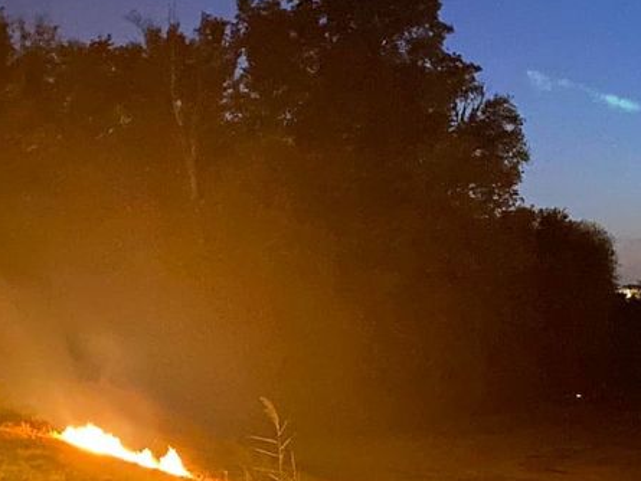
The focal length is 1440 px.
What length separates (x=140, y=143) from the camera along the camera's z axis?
155 ft

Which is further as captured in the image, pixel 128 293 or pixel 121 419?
pixel 128 293

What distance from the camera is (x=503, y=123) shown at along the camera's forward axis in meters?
49.3

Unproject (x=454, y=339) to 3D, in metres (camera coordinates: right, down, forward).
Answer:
(4.60, 3.38, 49.10)

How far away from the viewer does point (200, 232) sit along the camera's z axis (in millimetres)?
44482

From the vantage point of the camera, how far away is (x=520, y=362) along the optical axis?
54349 mm

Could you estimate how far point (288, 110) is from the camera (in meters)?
47.2

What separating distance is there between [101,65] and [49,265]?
7513mm

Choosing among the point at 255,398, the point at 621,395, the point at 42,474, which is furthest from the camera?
the point at 621,395

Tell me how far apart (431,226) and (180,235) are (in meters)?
7.96

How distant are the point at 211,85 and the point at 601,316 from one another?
22008 millimetres

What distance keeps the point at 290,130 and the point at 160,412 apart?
1347cm

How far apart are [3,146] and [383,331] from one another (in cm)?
1358

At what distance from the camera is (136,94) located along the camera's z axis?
47.4 meters

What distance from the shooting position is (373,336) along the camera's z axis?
46456 mm

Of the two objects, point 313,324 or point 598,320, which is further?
point 598,320

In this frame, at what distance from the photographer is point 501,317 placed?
5152 cm

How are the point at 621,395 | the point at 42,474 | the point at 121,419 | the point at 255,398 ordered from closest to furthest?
the point at 42,474 → the point at 121,419 → the point at 255,398 → the point at 621,395

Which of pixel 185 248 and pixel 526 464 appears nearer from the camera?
pixel 526 464

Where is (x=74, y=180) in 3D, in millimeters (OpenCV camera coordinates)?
(-7922, -1924, 46487)

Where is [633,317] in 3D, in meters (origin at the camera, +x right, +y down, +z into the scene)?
(14.44, 3.56, 65.99)

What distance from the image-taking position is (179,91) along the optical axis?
4570 centimetres

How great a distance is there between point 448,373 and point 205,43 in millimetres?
14180
